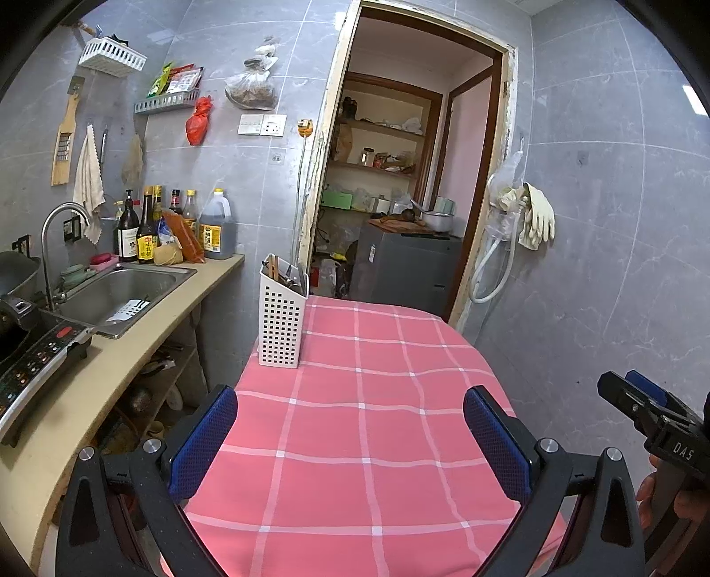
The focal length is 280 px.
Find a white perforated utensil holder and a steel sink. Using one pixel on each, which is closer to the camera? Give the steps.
White perforated utensil holder: pixel (281, 326), depth ≈ 43.1 cm
Steel sink: pixel (119, 292), depth ≈ 68.7 cm
Comparison: 43.1 < 68.7
Closer to the camera: white perforated utensil holder
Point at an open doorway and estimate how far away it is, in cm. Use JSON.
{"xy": [399, 177], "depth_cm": 213.0}
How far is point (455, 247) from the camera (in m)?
1.47
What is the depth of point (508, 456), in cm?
6.6
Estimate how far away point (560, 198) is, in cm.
70.7
